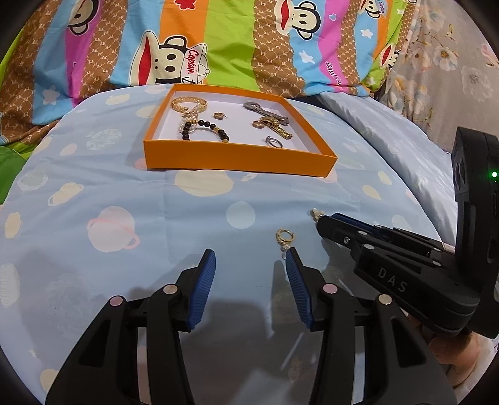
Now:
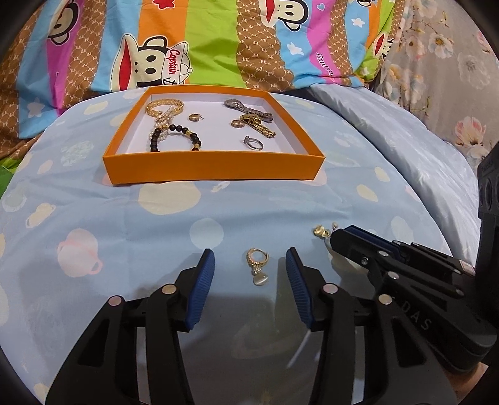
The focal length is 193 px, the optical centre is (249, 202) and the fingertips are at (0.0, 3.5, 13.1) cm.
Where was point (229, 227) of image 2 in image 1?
[260, 211]
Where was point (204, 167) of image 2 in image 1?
[234, 159]
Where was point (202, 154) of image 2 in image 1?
[233, 145]
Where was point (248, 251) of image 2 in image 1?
[278, 231]
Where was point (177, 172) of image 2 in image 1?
[210, 161]
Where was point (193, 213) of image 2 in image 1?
[229, 197]
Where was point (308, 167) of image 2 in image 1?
[323, 166]
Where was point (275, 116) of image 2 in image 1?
[291, 120]
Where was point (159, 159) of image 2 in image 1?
[194, 148]
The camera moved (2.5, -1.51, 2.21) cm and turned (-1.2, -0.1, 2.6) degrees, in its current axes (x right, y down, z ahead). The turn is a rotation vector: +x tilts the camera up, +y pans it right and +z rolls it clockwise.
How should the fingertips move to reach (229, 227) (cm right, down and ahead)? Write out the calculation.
Same point in image 1: (260, 211)
Lens distortion: small
Without the rotation = (260, 211) rotated by (1.2, 0.1, -2.6) degrees = (261, 206)
Disparity in x = 261 - 229 = 32 px
Pixels from centre = 261 - 249 = 12 px
Depth = (focal length * move right - pixels from centre * move ahead) / disparity = (193 * 2.5 - 12 * 2.21) / 32 = (482.5 - 26.52) / 32 = 455.98 / 32 = 14.2 cm
Right of the camera = (x - centre x) * depth / focal length = (229 - 249) * 14.2 / 193 = -1.5 cm
Down from the camera = (y - centre y) * depth / focal length = (227 - 202) * 14.2 / 193 = 1.8 cm
Offset = (right, down, depth) - fingertips = (-1.5, 1.8, 14.2) - (0.0, 3.5, 13.1) = (-1.5, -1.7, 1.1) cm
Is that point where the fingertips would close? no
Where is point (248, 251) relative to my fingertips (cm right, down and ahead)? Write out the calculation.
Same point in image 1: (278, 231)
Lens distortion: small
Without the rotation = (278, 231) rotated by (1.2, 0.1, -2.6) degrees = (279, 226)
Disparity in x = 279 - 248 = 31 px
Pixels from centre = 279 - 249 = 30 px
Depth = (focal length * move right - pixels from centre * move ahead) / disparity = (193 * 2.5 - 30 * 2.21) / 31 = (482.5 - 66.3) / 31 = 416.2 / 31 = 13.4 cm
Right of the camera = (x - centre x) * depth / focal length = (248 - 249) * 13.4 / 193 = -0.1 cm
Down from the camera = (y - centre y) * depth / focal length = (251 - 202) * 13.4 / 193 = 3.4 cm
Offset = (right, down, depth) - fingertips = (-0.1, 3.4, 13.4) - (0.0, 3.5, 13.1) = (-0.1, -0.1, 0.3) cm
Is that point where the fingertips would close? yes
